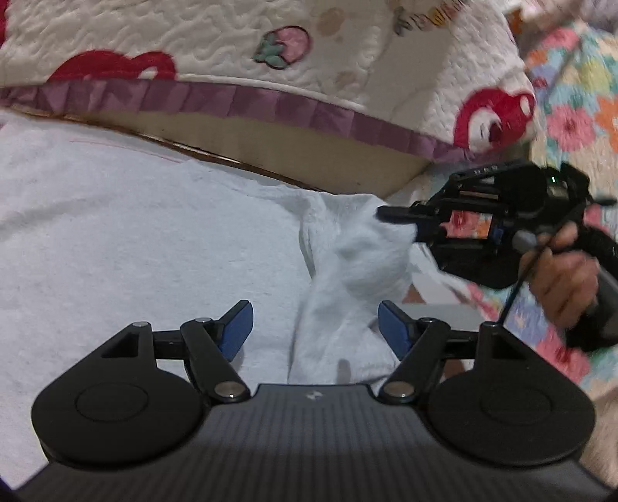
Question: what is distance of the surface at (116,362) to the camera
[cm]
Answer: approx. 6.3 cm

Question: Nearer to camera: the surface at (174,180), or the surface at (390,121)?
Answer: the surface at (174,180)

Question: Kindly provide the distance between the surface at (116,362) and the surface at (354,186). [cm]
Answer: approx. 51.9 cm

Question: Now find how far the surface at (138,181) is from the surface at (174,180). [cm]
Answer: approx. 4.4 cm

